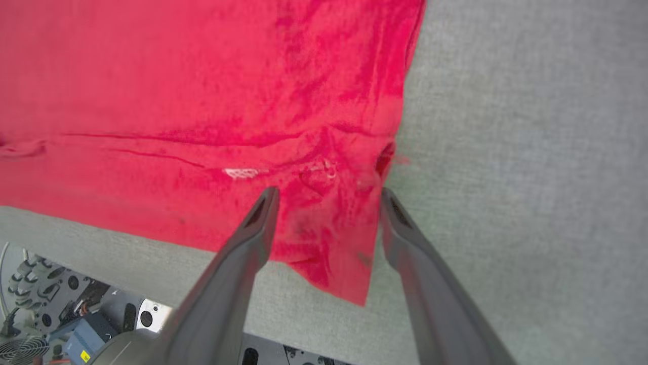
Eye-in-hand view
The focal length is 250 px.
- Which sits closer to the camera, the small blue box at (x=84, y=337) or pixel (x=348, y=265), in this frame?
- pixel (x=348, y=265)
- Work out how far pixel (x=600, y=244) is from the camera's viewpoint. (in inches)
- 5 in
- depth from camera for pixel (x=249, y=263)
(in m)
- 0.08 m
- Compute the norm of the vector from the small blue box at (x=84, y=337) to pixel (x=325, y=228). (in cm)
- 55 cm
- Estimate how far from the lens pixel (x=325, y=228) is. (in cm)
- 14 cm
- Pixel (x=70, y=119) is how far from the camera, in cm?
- 16 cm
